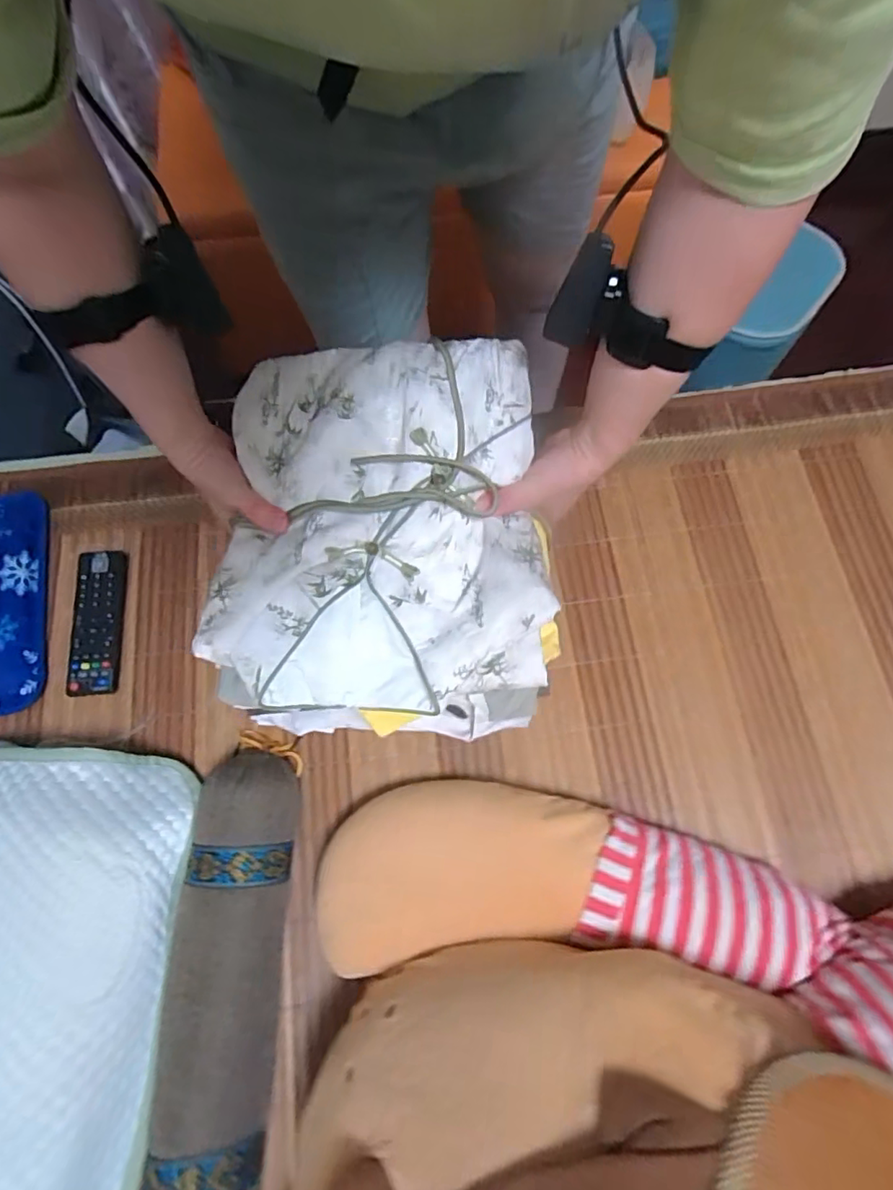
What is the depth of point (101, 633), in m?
0.556
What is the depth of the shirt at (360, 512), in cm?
45.9
